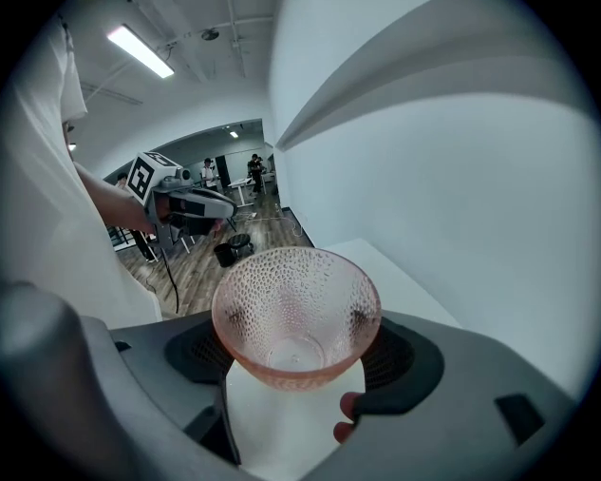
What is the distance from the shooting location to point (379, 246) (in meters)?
0.623

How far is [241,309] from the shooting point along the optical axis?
76 millimetres

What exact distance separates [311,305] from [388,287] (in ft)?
1.334

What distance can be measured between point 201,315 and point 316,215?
1476 millimetres

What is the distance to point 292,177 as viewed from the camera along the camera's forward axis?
235.6cm

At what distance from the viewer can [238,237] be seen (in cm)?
211.9

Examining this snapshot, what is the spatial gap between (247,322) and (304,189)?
1821 mm

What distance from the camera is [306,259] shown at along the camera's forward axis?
0.093 m

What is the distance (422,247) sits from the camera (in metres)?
0.394

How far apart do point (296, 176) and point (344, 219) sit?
1421mm

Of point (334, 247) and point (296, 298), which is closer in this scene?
point (296, 298)

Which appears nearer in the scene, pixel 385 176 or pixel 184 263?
pixel 385 176

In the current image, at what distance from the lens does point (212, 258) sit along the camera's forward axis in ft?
6.911

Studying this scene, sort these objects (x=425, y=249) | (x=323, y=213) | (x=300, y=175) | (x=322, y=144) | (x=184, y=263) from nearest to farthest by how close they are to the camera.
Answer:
(x=425, y=249), (x=322, y=144), (x=323, y=213), (x=300, y=175), (x=184, y=263)

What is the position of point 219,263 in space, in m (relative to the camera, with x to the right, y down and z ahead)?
(-1.154, 0.336, 1.895)

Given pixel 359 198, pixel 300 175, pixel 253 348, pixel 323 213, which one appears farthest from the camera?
pixel 300 175

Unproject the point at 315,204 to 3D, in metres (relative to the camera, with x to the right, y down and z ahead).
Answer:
(0.157, -0.368, 1.459)

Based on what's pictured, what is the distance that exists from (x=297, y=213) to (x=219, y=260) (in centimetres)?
155.1

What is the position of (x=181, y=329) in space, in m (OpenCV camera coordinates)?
(-0.050, 0.038, 0.045)

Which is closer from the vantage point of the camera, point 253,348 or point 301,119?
point 253,348

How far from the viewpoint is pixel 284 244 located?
220.4 centimetres

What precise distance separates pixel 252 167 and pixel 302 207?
3447 millimetres

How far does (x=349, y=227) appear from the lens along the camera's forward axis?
0.870m
